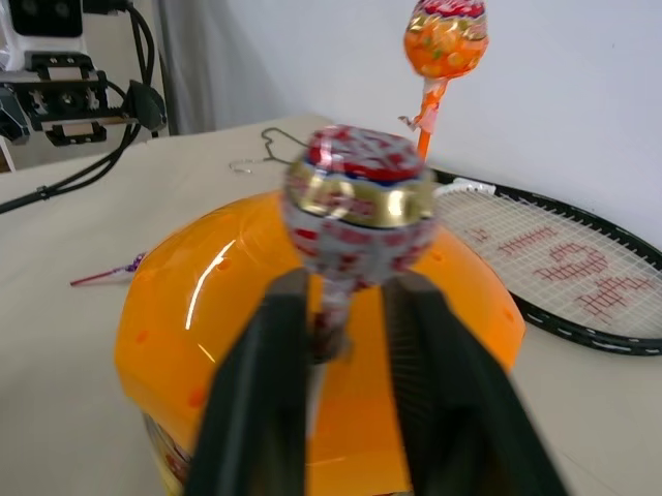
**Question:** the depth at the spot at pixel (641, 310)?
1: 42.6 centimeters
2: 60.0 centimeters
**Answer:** 1

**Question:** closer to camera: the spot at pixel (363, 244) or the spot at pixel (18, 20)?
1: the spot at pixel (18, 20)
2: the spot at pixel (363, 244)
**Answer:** 2

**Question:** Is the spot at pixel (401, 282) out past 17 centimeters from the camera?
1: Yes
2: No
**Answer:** 2

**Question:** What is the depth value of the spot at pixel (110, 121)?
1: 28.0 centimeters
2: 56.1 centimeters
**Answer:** 1

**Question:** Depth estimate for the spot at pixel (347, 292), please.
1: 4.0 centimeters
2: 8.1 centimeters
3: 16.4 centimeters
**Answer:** 2

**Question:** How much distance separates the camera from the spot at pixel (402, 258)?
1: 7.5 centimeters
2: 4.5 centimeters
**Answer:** 1

